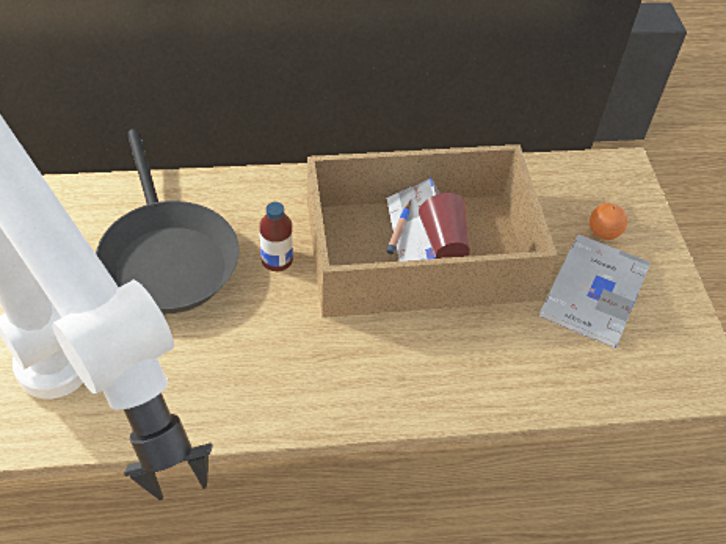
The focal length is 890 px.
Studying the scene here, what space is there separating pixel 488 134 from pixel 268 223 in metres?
0.74

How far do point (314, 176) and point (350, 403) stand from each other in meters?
0.40

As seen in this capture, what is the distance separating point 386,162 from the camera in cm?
158.2

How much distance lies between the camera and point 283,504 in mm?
2185

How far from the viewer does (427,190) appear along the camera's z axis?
1590mm

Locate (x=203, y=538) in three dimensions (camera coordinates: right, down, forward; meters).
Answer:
(-0.383, 0.639, 2.118)

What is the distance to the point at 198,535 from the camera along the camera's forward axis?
2.12 metres

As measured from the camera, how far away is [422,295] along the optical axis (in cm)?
148.2

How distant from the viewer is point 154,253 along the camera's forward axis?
155.7cm

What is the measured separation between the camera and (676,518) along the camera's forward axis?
2215mm

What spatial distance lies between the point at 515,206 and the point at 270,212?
455 mm

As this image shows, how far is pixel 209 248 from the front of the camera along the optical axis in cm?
157.0

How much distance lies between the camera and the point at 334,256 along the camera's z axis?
1575 mm

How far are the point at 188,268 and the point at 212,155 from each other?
0.51 metres

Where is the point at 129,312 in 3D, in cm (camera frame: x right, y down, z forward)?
(-23.8, 4.2, 90.9)

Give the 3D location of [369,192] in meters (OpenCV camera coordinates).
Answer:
(0.011, -0.145, 1.635)
